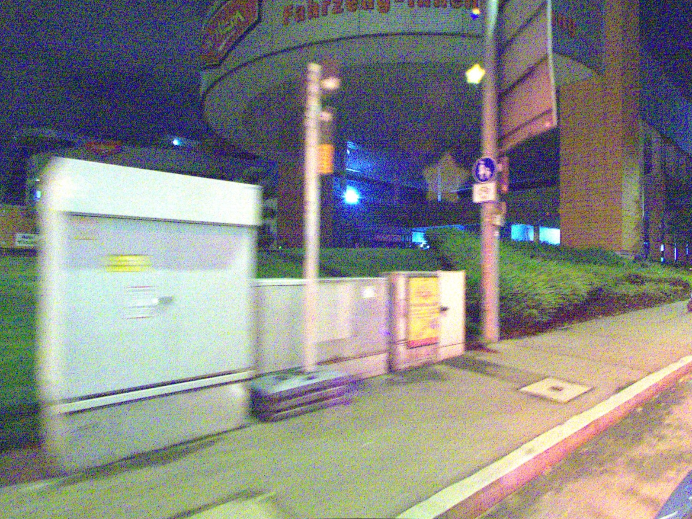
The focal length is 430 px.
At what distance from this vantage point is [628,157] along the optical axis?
73.0ft

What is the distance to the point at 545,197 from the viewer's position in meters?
39.3

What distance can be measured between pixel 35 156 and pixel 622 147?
58.8 metres

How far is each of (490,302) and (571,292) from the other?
3219 mm

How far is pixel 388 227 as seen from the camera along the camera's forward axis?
49.5 meters

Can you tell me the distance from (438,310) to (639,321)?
669 centimetres

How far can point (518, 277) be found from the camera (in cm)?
825

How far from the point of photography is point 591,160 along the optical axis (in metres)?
23.2

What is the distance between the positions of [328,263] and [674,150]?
3841 centimetres

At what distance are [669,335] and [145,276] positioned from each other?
8888 mm

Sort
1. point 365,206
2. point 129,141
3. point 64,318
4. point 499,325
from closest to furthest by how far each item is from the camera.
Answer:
1. point 64,318
2. point 129,141
3. point 499,325
4. point 365,206

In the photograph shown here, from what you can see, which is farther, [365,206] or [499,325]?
[365,206]

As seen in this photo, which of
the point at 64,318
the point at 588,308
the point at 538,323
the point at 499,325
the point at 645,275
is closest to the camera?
the point at 64,318

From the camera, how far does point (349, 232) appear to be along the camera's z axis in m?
49.5

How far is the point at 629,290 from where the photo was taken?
14.3 meters

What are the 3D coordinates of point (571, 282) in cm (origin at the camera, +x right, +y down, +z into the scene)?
(509, 49, 949)

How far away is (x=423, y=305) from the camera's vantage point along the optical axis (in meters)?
5.53

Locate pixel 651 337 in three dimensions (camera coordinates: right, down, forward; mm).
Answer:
(5556, 1363, 7591)

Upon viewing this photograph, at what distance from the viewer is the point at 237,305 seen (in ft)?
11.3

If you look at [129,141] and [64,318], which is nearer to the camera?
[64,318]

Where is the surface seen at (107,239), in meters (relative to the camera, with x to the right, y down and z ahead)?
(-1.57, -0.13, 2.89)

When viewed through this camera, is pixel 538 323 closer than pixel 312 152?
No

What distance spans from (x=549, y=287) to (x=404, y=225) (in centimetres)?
4352
